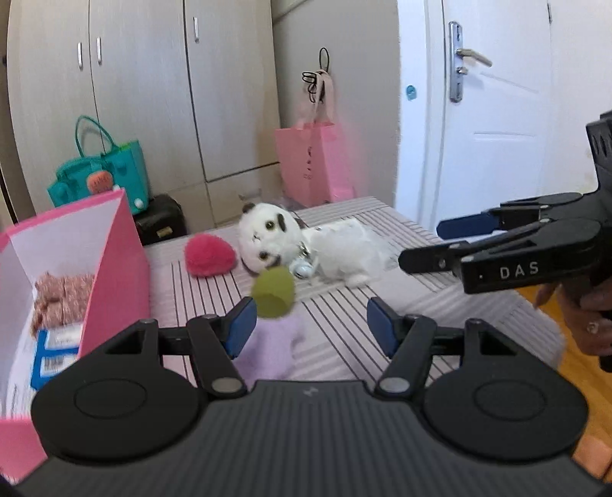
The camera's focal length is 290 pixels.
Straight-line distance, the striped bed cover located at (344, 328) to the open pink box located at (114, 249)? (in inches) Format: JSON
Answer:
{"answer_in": 8.4}
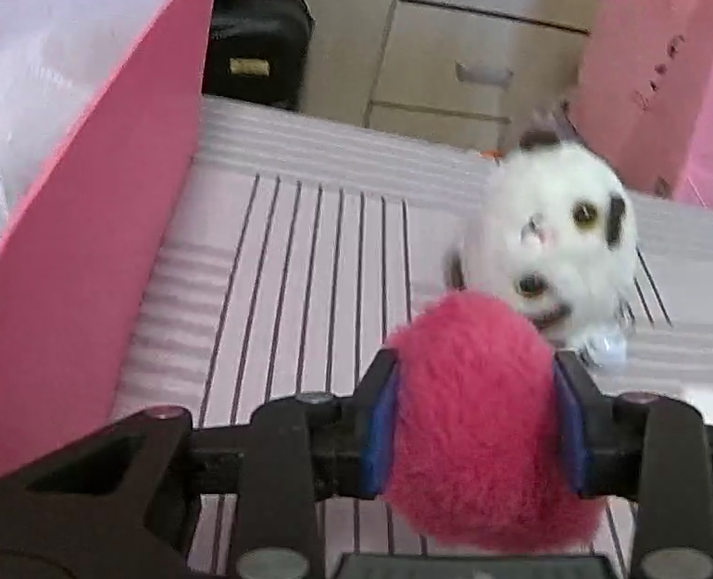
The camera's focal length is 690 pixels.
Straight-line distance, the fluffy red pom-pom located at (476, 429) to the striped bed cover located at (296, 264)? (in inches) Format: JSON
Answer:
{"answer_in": 6.6}
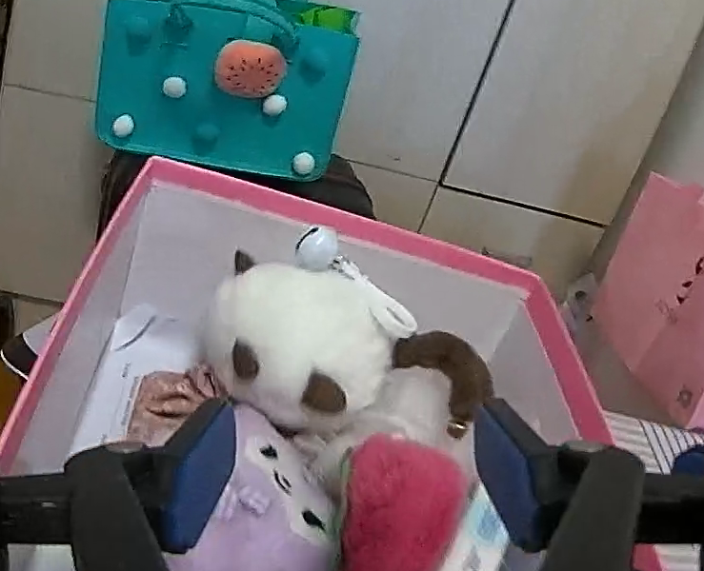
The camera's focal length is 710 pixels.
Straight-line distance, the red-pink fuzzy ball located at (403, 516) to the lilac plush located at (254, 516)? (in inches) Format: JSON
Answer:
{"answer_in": 2.0}
